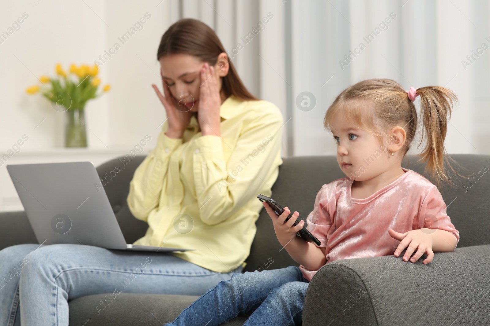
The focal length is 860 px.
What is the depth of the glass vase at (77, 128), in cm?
517.6
